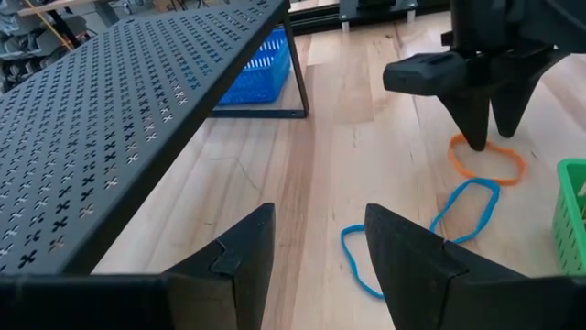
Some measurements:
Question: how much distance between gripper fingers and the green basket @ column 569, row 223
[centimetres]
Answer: 15.8 cm

